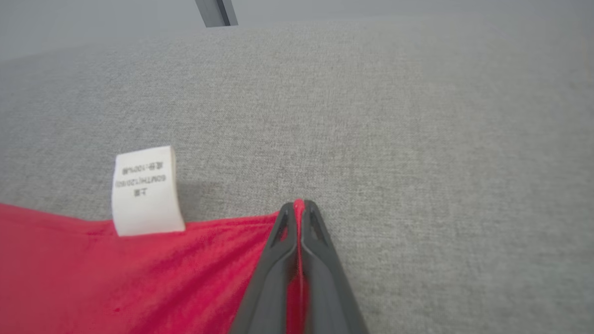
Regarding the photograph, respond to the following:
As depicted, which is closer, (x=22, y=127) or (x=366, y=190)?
(x=366, y=190)

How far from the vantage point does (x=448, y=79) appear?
13.6cm

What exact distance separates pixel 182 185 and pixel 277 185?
1.67 inches

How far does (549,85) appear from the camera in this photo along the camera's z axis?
12.7 cm

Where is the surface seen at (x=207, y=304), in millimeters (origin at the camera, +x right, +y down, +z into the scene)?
(-30, 45, 77)

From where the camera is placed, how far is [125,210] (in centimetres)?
8.4

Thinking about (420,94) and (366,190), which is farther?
(420,94)

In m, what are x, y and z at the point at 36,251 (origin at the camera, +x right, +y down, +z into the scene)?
(-0.110, 0.035, 0.095)

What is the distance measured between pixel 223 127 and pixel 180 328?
9.1cm

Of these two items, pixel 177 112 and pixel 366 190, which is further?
pixel 177 112

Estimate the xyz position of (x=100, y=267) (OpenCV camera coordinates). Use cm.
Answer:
(-7.4, 3.8, 8.7)

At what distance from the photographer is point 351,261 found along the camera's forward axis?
0.258 ft

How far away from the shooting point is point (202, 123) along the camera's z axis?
13.3 cm

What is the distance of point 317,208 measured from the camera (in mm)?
88

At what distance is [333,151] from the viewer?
0.109 meters

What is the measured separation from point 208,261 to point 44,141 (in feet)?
0.472

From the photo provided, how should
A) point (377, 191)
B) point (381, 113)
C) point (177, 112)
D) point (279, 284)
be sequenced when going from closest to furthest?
point (279, 284)
point (377, 191)
point (381, 113)
point (177, 112)

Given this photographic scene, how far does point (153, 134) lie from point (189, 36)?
0.138 metres

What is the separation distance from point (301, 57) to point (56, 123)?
165 mm

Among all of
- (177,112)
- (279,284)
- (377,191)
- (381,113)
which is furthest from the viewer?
(177,112)

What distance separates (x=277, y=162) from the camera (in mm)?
109

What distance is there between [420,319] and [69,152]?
182 millimetres

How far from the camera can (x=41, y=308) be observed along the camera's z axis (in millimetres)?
79
